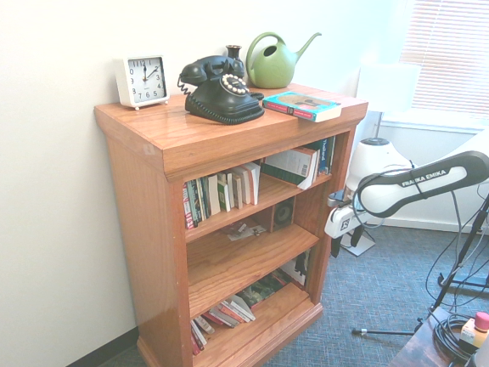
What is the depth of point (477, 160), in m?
0.595
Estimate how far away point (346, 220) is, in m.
0.888
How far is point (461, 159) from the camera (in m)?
0.610
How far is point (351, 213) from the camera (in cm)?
87.9
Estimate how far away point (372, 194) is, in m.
0.723
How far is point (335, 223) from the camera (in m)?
0.862
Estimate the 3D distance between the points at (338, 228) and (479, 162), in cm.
35.6
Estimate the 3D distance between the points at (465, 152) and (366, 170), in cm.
22.9
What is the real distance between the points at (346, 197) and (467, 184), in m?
0.298
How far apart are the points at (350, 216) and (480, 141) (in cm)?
35.1
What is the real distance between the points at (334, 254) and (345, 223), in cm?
12.0
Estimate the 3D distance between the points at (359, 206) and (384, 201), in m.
0.156
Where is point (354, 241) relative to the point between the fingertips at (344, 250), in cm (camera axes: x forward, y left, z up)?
1.2, -3.4, 2.3
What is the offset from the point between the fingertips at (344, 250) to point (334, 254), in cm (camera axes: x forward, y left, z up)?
-3.5, 3.7, -0.5
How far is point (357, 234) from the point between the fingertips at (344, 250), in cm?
5.9
